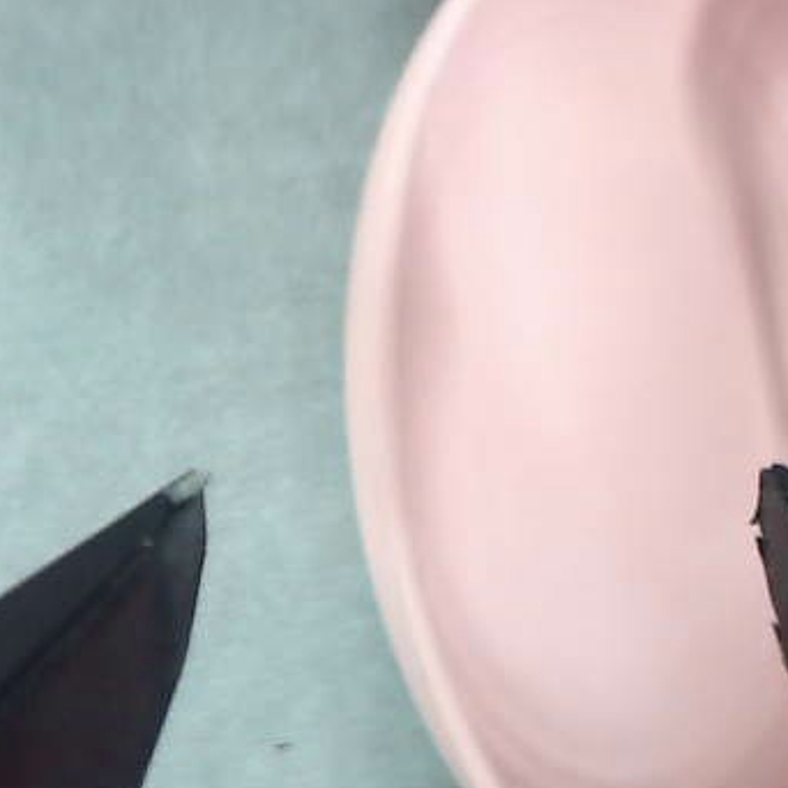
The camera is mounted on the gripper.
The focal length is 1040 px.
Input: Does reaching the pink plate @ (630, 342) mean moving the hand left or right?
Output: Right
Input: From where this photo was taken, how far away is the pink plate @ (630, 342)?
Output: 255 mm
